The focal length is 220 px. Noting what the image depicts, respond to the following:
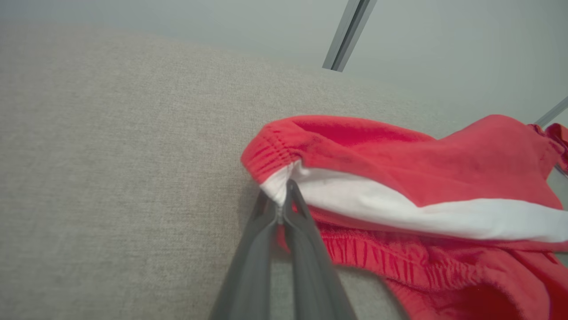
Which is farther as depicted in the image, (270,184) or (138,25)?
(138,25)

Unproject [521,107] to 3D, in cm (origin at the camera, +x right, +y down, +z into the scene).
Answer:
(95.4, -24.7, 82.6)

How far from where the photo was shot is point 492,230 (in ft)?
0.398

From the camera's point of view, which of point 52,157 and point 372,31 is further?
point 372,31

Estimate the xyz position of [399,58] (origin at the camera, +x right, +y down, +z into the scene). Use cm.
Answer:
(34.6, -33.0, 64.3)

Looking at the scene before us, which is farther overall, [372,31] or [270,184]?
[372,31]

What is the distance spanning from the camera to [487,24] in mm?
583

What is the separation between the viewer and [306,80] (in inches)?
10.71

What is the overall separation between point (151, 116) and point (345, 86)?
9.28 inches

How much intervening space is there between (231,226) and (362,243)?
0.244ft

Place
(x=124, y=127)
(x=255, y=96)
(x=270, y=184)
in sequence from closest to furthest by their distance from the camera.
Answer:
(x=270, y=184) < (x=124, y=127) < (x=255, y=96)

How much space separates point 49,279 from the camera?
0.084 m

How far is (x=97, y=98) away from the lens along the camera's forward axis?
0.155 meters

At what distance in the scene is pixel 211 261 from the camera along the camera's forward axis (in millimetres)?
105

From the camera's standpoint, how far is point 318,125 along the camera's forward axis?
133mm

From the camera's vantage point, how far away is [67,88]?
0.510 ft

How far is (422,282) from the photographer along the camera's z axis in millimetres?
118

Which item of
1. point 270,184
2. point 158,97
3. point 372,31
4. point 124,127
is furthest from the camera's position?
point 372,31

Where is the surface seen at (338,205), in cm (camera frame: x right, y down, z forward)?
(2.7, 1.8, 10.6)

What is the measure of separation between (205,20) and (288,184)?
0.577 m

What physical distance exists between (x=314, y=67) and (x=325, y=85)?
61 mm

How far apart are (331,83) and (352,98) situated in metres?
0.039

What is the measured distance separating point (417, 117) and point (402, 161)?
179 millimetres
